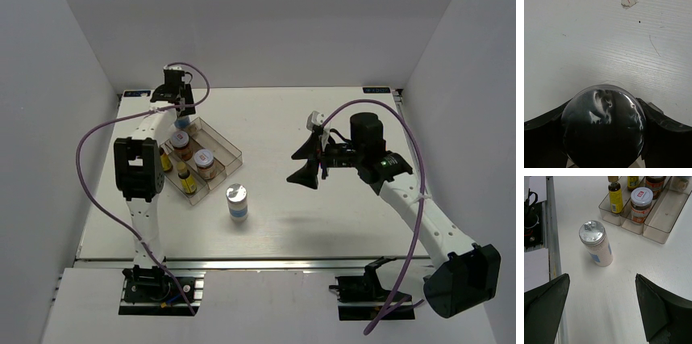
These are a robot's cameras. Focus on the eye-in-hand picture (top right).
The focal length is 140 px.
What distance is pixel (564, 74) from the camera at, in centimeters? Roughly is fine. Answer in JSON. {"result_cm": 24}
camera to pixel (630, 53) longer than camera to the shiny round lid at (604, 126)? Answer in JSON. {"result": true}
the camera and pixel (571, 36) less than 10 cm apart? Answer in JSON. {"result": false}
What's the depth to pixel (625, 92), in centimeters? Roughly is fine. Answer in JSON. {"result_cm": 9}
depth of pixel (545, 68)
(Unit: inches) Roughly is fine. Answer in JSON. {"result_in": 10}
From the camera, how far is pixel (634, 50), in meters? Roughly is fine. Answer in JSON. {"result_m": 0.23}
